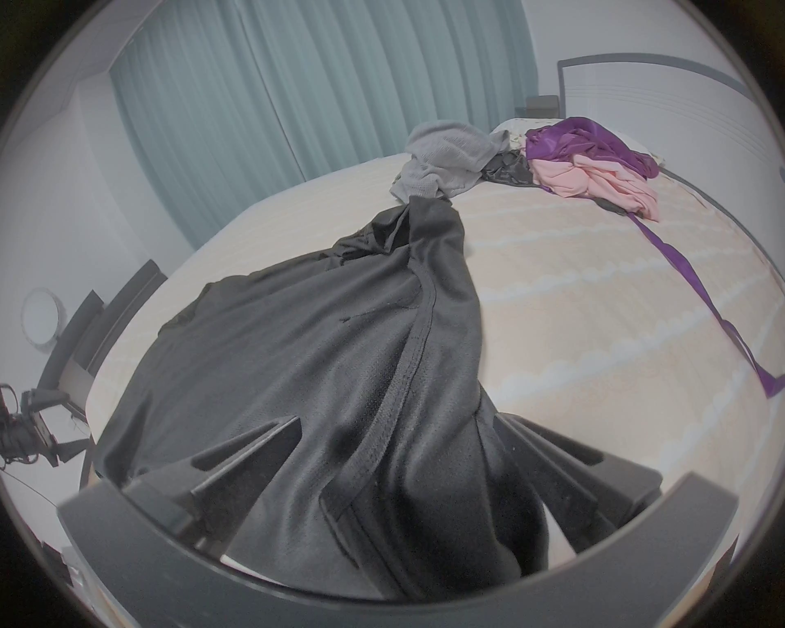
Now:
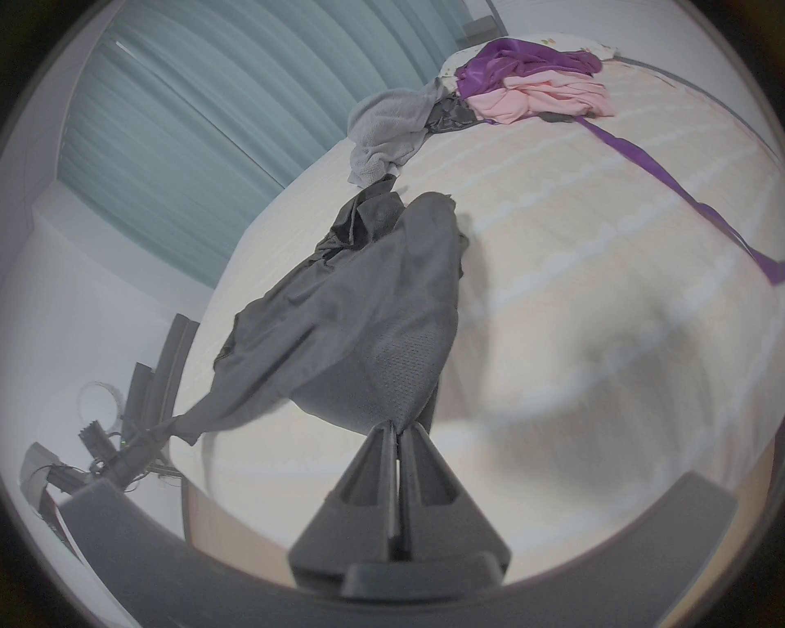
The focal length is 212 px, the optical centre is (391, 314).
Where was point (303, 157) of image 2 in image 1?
[336, 160]
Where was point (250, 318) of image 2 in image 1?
[223, 294]
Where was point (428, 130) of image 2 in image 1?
[482, 175]
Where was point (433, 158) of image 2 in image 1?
[486, 202]
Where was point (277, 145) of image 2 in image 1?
[316, 138]
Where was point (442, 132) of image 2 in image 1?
[495, 182]
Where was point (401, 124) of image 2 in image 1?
[463, 158]
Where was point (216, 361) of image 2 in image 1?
[164, 326]
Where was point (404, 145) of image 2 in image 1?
[457, 179]
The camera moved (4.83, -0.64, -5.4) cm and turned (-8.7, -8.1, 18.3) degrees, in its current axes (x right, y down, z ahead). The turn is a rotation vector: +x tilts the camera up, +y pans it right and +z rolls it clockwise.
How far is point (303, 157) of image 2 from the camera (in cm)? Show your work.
Same point in image 1: (336, 160)
Lens distortion: too large to triangulate
Estimated depth ≈ 119.2 cm
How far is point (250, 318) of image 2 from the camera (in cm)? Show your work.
Same point in image 1: (223, 294)
Lens distortion: too large to triangulate
Estimated depth ≈ 35.7 cm
